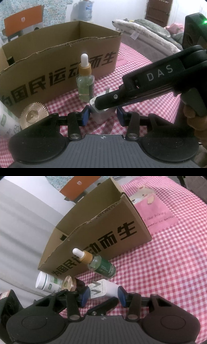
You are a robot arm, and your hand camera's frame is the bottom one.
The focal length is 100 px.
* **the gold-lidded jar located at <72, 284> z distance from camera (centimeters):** 21.6
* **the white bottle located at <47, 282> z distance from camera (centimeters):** 22.7
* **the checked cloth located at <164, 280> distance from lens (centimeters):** 12.8
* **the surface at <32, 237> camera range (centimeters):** 99.9
